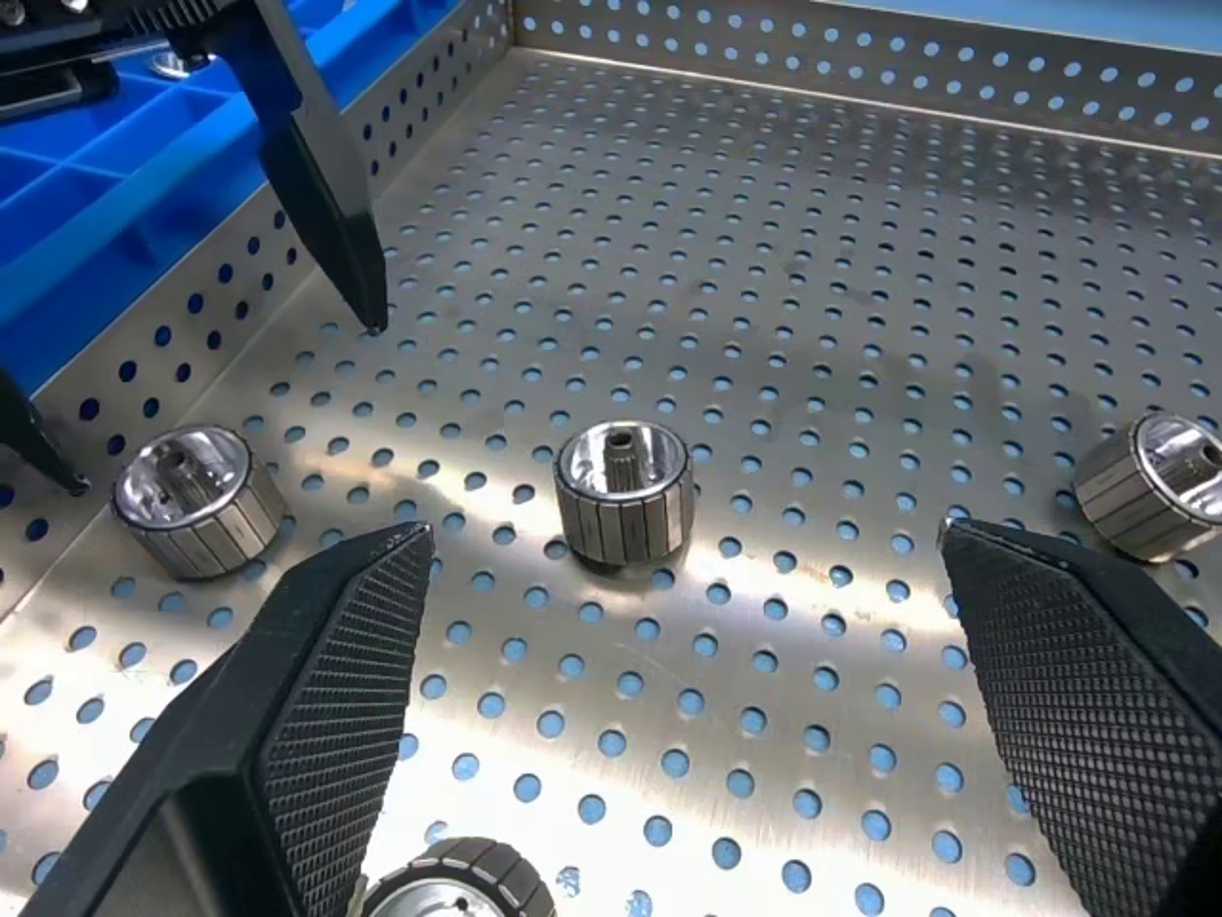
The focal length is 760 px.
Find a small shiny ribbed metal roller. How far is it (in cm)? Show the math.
Position in the image: (197, 497)
Edge pixels: (146, 445), (255, 555)
Size in the image = √((255 − 146)² + (555 − 445)²) = 155 px
Real size ≈ 4.2 cm
Distance = focal length × real size / size in the image = 760 × 4.2 / 155 = 20.6 cm
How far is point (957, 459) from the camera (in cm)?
25.0
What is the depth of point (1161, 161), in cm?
37.6
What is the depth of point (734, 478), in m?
0.24
